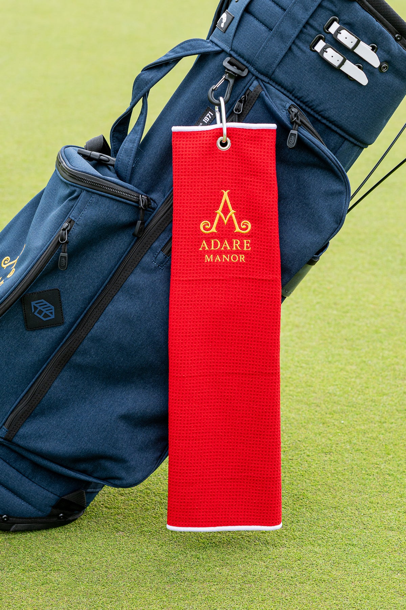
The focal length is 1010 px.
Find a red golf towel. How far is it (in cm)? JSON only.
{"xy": [225, 330], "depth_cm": 127.2}
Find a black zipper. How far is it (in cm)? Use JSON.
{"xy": [88, 319], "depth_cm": 128.8}
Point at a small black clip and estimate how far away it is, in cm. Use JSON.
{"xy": [229, 78], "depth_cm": 125.9}
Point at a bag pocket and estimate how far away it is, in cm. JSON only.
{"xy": [300, 179], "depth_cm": 127.8}
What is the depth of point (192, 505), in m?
1.289
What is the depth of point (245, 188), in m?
1.251
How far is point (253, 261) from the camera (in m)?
1.263
